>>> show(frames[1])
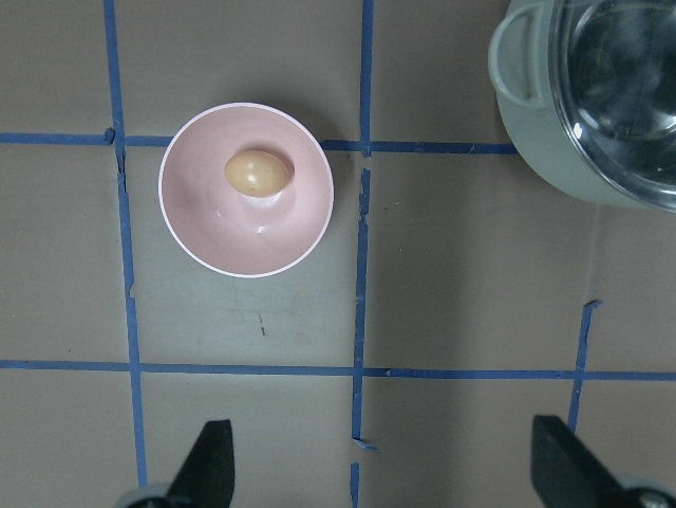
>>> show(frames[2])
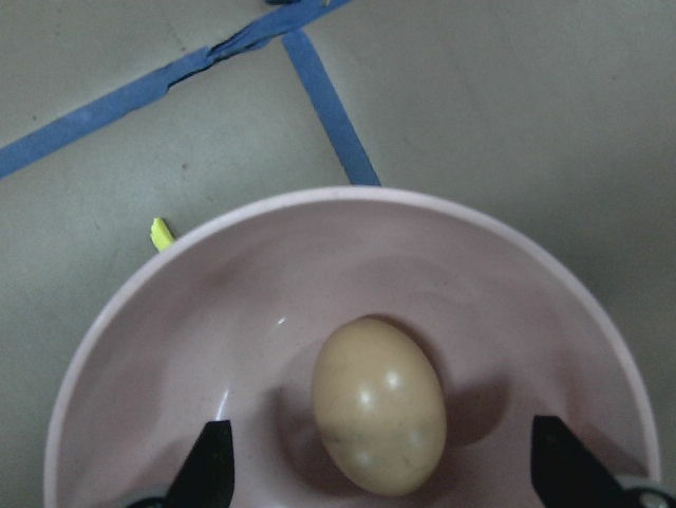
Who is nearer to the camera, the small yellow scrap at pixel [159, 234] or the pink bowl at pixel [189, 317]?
The pink bowl.
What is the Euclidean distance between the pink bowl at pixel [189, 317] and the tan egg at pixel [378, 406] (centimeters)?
The distance is about 6.6 centimetres.
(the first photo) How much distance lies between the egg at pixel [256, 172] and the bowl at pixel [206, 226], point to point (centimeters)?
7.3 centimetres
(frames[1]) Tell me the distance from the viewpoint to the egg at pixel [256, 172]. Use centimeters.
I'd estimate 44.8 centimetres.
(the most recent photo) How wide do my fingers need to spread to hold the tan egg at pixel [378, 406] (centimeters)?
5.4 centimetres, roughly.
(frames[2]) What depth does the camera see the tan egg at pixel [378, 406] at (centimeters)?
15.4 centimetres, roughly.
